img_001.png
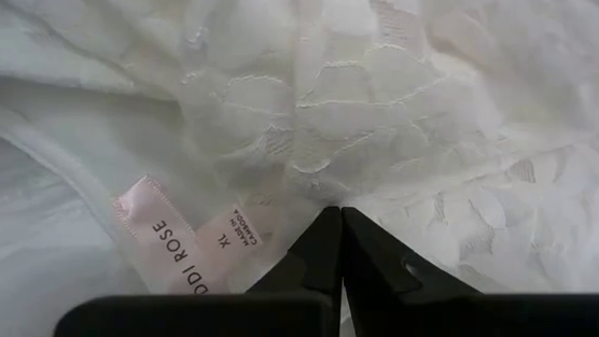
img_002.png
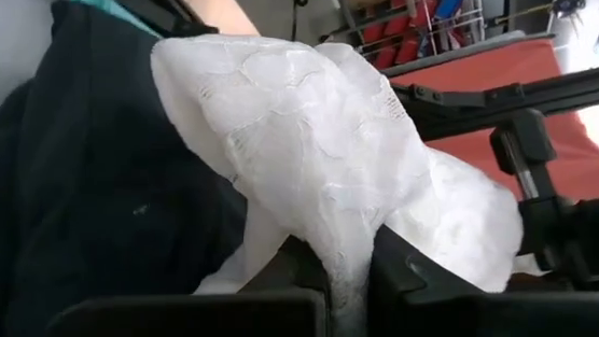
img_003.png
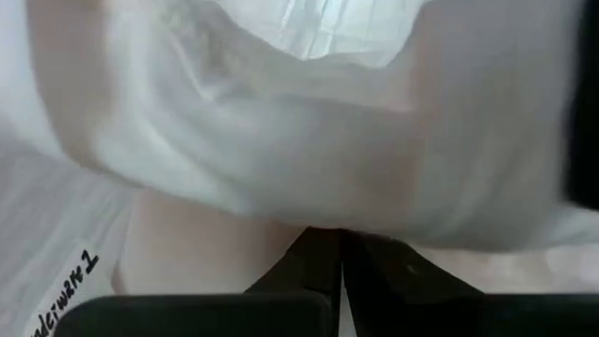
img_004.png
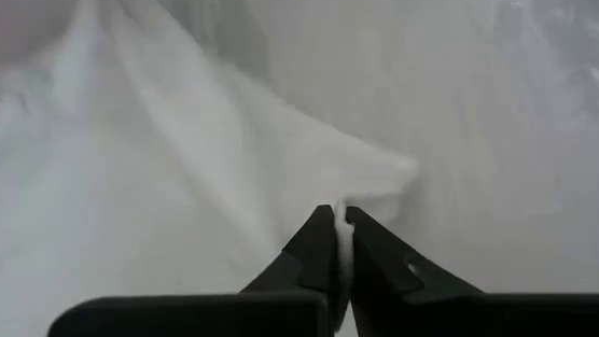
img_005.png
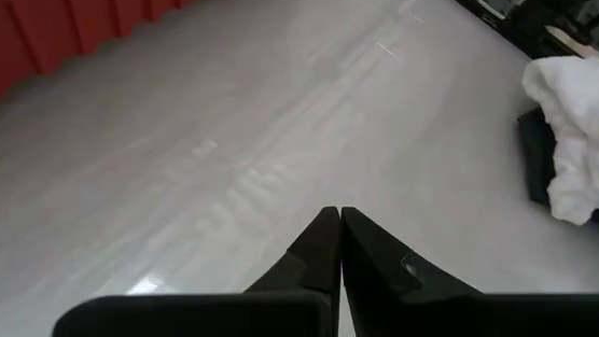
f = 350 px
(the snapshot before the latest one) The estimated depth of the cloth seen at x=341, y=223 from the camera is 93 millimetres.
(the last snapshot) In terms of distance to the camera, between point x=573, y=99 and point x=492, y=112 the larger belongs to point x=492, y=112.
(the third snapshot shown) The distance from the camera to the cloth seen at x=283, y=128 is 119 millimetres.
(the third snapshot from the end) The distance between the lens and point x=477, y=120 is 122 millimetres.
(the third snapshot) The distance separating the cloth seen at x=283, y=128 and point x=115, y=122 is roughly 57 millimetres.
